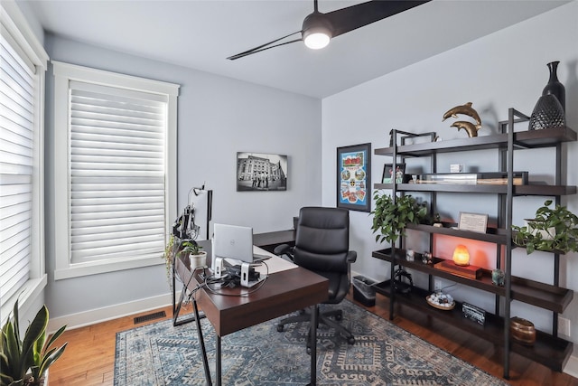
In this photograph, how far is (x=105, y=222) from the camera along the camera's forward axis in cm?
257

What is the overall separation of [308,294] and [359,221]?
6.90 ft

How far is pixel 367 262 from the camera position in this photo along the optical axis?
3410 millimetres

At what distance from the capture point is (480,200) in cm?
234

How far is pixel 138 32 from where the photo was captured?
224 centimetres

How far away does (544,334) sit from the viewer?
197 centimetres

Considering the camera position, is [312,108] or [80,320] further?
[312,108]

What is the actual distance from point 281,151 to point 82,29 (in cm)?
231

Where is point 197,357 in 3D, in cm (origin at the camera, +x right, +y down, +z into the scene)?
(-70, 126, 201)

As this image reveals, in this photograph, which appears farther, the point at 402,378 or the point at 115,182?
the point at 115,182

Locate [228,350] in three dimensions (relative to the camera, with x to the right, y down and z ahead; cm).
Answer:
(-49, 125, 209)

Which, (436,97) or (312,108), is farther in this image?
(312,108)

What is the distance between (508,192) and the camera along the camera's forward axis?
182 centimetres

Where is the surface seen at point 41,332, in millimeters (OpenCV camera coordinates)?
(-1226, 691, 1302)

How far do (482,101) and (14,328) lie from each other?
358 cm

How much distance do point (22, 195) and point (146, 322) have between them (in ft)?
4.87

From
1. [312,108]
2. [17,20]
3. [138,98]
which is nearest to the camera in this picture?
[17,20]

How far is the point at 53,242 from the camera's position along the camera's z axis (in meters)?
2.33

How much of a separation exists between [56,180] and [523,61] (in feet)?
13.3

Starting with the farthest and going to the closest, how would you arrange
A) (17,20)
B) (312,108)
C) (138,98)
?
(312,108), (138,98), (17,20)

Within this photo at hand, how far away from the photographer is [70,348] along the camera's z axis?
2.13 metres

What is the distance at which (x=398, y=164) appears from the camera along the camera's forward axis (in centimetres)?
279

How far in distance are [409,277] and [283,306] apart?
72.5 inches
